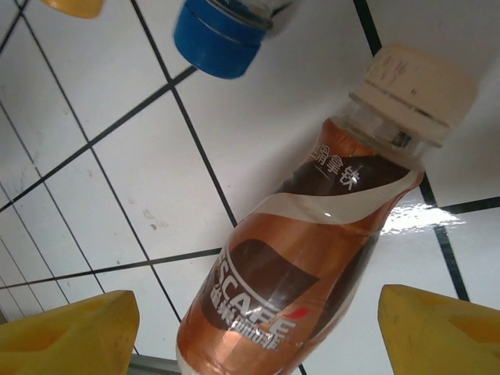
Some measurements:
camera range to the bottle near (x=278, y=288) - 10.7 cm.
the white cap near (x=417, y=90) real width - 2.1 cm.
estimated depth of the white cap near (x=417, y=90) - 8.6 cm.
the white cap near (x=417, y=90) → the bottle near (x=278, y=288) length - 7.5 cm.
